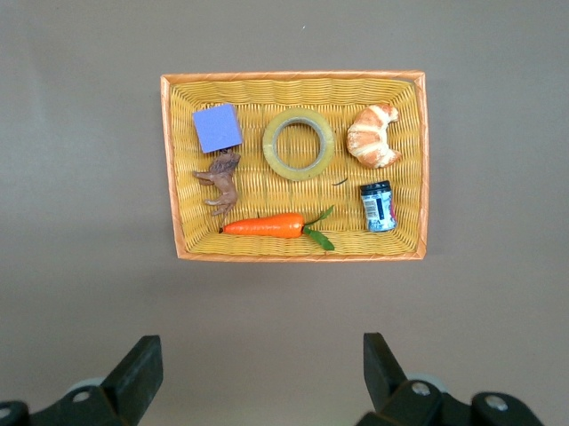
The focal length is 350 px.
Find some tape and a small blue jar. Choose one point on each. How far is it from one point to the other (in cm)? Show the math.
Tape: pixel (295, 115), depth ≈ 53.3 cm
Small blue jar: pixel (376, 194), depth ≈ 54.2 cm
Offset in the image plane ≈ 17.7 cm
Depth offset = 54.2 − 53.3 = 0.9 cm
Straight-line distance = √(offset in the image plane² + depth offset²) = √(17.7² + 0.9²) = 17.7 cm
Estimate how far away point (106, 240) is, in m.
0.597
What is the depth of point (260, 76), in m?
0.495
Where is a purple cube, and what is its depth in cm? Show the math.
Location: (216, 123)
Edge pixels: (212, 107), (223, 148)
Span in the image = √((223 − 212)² + (148 − 107)²) = 42 px
Physical span ≈ 6.1 cm
Depth = focal length × physical span / span in the image = 350 × 6.1 / 42 = 50.8 cm
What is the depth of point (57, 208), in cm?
59.2
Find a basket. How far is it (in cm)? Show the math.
Location: (339, 93)
Edge pixels: (167, 169), (427, 164)
Span in the image = √((427 − 167)² + (169 − 164)²) = 260 px
Physical span ≈ 39.4 cm
Depth = focal length × physical span / span in the image = 350 × 39.4 / 260 = 53.0 cm
